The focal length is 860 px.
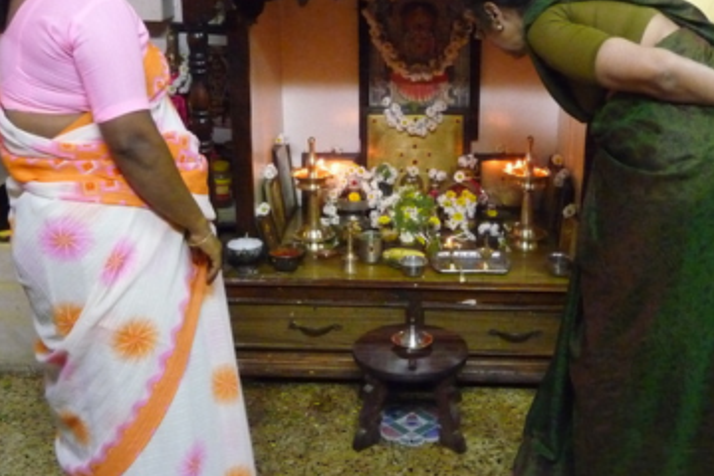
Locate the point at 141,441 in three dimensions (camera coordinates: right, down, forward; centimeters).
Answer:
(-44, 41, 180)

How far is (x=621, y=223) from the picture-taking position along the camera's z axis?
190cm

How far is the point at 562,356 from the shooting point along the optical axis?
2.18 meters

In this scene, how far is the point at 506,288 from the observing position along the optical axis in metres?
2.79

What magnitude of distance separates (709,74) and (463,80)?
1.73m

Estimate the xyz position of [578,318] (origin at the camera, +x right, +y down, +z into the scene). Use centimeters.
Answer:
(55, 20, 212)

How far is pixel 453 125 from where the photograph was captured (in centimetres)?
346

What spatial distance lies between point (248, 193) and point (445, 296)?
77 centimetres

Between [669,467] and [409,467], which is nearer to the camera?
[669,467]

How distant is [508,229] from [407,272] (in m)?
0.55

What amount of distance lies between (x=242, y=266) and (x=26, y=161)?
4.23 ft

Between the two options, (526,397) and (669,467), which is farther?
(526,397)

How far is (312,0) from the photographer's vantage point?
11.1ft

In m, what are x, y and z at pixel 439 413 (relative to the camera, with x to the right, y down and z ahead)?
(0.24, 0.52, 2.55)

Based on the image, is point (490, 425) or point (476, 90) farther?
point (476, 90)

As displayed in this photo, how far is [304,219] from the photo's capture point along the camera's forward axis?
324cm

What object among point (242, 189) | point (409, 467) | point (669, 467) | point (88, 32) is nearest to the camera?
point (88, 32)

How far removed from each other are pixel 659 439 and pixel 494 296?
890 mm

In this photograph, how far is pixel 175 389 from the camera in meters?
1.81

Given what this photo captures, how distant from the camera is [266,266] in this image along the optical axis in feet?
9.72

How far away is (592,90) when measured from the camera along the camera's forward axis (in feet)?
6.40

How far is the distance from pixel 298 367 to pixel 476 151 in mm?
1190

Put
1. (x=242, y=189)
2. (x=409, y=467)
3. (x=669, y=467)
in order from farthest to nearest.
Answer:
1. (x=242, y=189)
2. (x=409, y=467)
3. (x=669, y=467)
